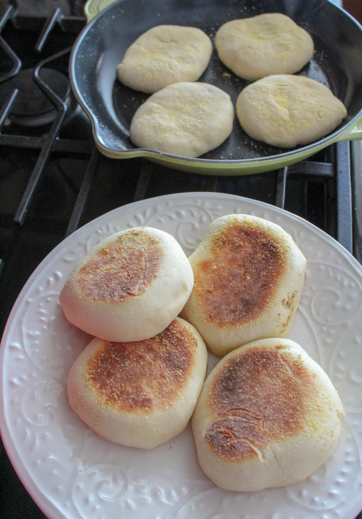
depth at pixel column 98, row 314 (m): 0.332
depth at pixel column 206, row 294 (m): 0.359
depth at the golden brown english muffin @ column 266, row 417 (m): 0.310
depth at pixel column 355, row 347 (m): 0.355
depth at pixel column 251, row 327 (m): 0.345
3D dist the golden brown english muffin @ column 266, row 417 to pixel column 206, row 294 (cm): 8.9
